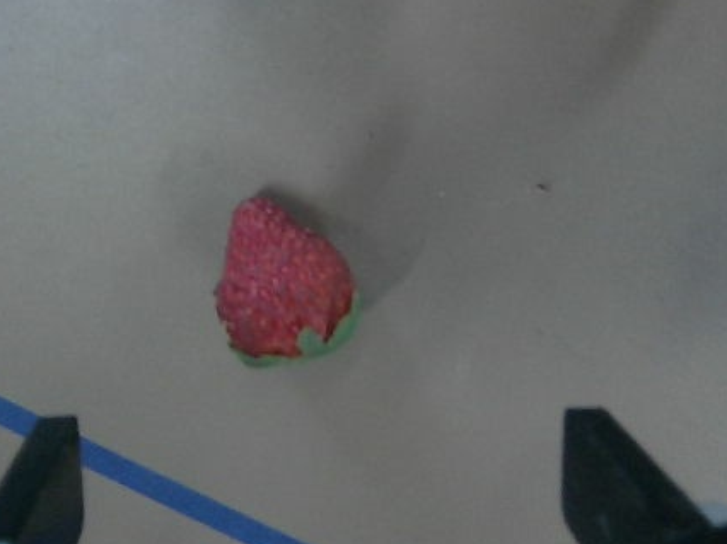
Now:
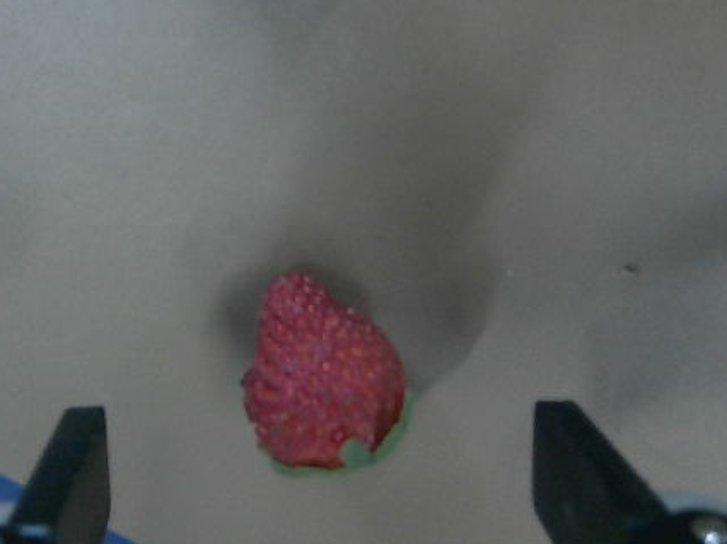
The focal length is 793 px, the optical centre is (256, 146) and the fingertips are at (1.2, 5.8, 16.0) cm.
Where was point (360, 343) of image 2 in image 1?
[314, 251]
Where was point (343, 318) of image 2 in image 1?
[299, 232]
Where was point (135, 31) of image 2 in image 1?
out of view
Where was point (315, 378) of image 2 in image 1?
[275, 279]
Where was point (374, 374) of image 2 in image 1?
[326, 275]
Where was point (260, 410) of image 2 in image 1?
[229, 309]
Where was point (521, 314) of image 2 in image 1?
[451, 228]
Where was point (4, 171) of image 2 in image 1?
[4, 117]
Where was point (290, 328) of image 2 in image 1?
[254, 241]
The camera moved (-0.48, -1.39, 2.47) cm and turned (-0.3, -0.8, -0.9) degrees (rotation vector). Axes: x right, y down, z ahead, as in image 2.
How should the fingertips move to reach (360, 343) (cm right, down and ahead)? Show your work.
Match in image 1: (314, 251)
Lens distortion: small
Without the rotation = (314, 251) rotated by (0.3, 0.8, 0.9) degrees = (323, 248)
Disparity in y = 248 - 343 = -95 px
Pixels from centre = 248 - 146 = 102 px
Depth = (focal length × move down - pixels from centre × move ahead) / disparity = (793 × (-1.39) - 102 × 2.47) / (-95) = (-1102.27 - 251.94) / (-95) = -1354.21 / (-95) = 14.3 cm
Right of the camera = (x - centre x) × depth / focal length = (360 - 256) × 14.3 / 793 = 1.9 cm
Down from the camera = (y - centre y) × depth / focal length = (343 - 146) × 14.3 / 793 = 3.6 cm
From the fingertips = (right, down, depth) - fingertips = (1.9, 3.6, 14.3) - (1.2, 5.8, 16.0) = (0.7, -2.2, -1.7) cm
Would the fingertips close on that exact spot? no
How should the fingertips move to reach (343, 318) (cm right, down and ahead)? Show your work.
Match in image 1: (299, 232)
Lens distortion: small
Without the rotation = (299, 232) rotated by (0.3, 0.8, 0.9) degrees = (309, 229)
Disparity in y = 229 - 318 = -89 px
Pixels from centre = 229 - 146 = 83 px
Depth = (focal length × move down - pixels from centre × move ahead) / disparity = (793 × (-1.39) - 83 × 2.47) / (-89) = (-1102.27 - 205.01) / (-89) = -1307.28 / (-89) = 14.7 cm
Right of the camera = (x - centre x) × depth / focal length = (343 - 256) × 14.7 / 793 = 1.6 cm
Down from the camera = (y - centre y) × depth / focal length = (318 - 146) × 14.7 / 793 = 3.2 cm
From the fingertips = (right, down, depth) - fingertips = (1.6, 3.2, 14.7) - (1.2, 5.8, 16.0) = (0.4, -2.6, -1.3) cm
Would the fingertips close on that exact spot? no
